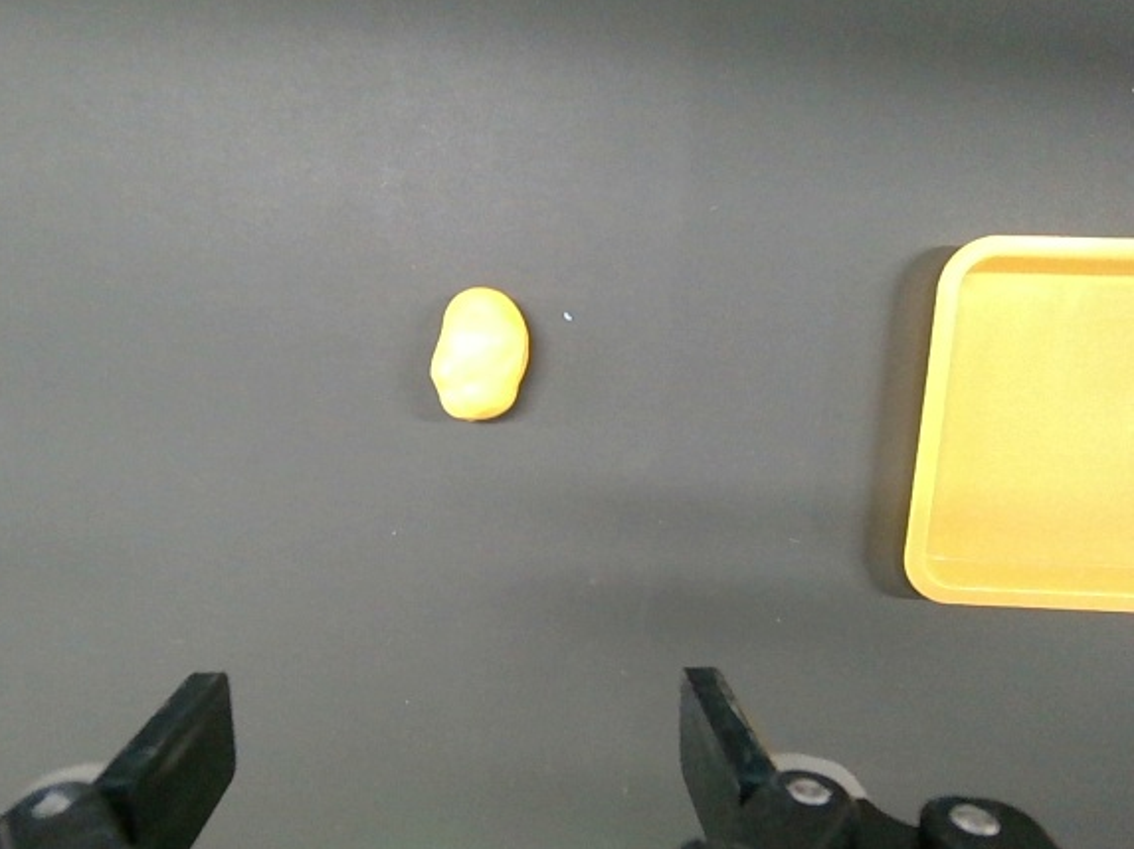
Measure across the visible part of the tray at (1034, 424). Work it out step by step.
Actual size ~ 26.3 cm
Opposite edges: (1018, 238), (1018, 604)
Size in pixels = 604 - 238 = 366 px
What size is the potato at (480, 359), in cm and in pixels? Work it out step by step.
Actual size ~ 9.5 cm
Opposite edges: (464, 421), (499, 291)
Size in pixels = sqrt((499 - 464)**2 + (421 - 291)**2) = 135 px
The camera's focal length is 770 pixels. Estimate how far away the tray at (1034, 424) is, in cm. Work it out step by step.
Distance = focal length * actual size / size in pixels = 770 * 26.3 / 366 = 55.3 cm
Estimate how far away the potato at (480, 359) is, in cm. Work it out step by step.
Distance = focal length * actual size / size in pixels = 770 * 9.5 / 135 = 54.2 cm
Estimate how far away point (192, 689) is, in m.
0.138
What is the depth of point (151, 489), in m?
0.613
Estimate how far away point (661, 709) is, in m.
0.620
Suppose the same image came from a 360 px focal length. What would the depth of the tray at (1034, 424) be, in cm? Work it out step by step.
Distance = focal length * actual size / size in pixels = 360 * 26.3 / 366 = 25.9 cm
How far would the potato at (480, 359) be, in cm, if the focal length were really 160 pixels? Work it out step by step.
Distance = focal length * actual size / size in pixels = 160 * 9.5 / 135 = 11.3 cm
